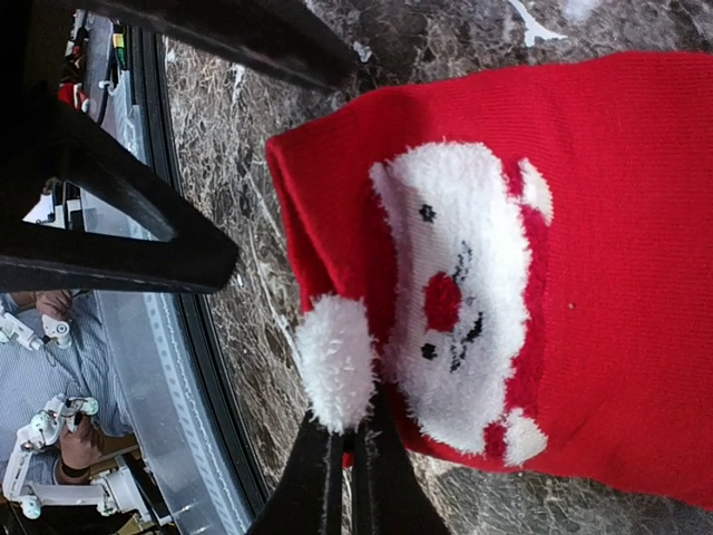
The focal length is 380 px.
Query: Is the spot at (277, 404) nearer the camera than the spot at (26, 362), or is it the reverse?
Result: The spot at (277, 404)
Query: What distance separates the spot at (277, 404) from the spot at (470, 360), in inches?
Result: Around 4.2 in
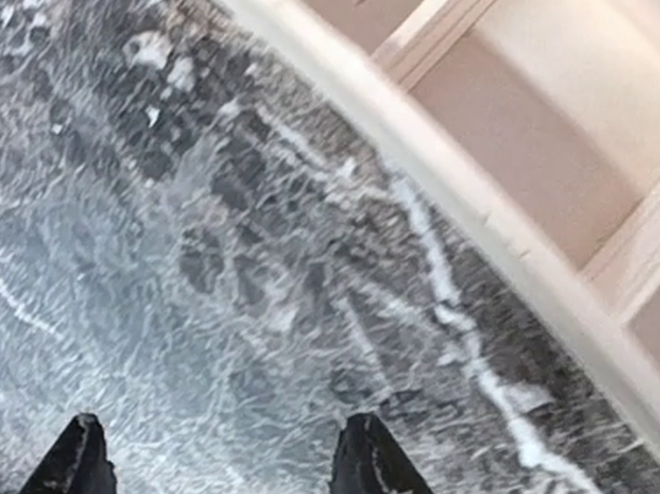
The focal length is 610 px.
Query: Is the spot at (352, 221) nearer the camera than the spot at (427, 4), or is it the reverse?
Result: The spot at (427, 4)
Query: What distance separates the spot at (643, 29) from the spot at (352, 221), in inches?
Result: Around 3.9 in
